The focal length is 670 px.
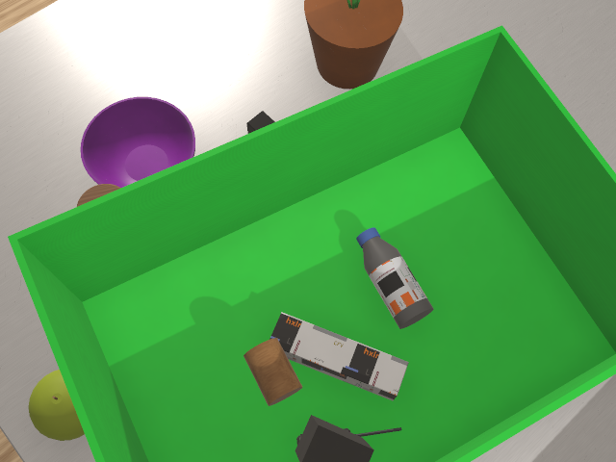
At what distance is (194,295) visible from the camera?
881 mm

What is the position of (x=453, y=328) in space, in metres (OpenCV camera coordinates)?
(0.192, 0.129, 0.869)

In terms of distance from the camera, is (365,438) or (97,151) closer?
(365,438)

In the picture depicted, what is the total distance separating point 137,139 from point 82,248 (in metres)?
0.260

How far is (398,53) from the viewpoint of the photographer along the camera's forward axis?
104.1 cm

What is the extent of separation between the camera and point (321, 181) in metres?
0.913

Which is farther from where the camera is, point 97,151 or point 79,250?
point 97,151

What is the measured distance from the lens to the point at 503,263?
905 millimetres

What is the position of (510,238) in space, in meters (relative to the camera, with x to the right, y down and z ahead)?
(0.284, 0.010, 0.919)

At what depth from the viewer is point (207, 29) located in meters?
1.052

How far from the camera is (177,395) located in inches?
32.75

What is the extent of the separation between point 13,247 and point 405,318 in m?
0.450

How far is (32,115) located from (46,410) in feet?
1.471

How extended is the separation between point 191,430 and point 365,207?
0.373m

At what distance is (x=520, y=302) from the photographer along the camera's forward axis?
88.3 cm

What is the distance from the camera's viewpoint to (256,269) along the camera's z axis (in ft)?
2.941

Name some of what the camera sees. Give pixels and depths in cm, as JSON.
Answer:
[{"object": "bottle", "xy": [393, 279], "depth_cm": 84.1}, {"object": "box", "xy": [340, 356], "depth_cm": 81.1}, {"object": "cylinder", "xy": [272, 372], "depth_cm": 76.5}, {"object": "bowl", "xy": [136, 141], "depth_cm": 96.6}]
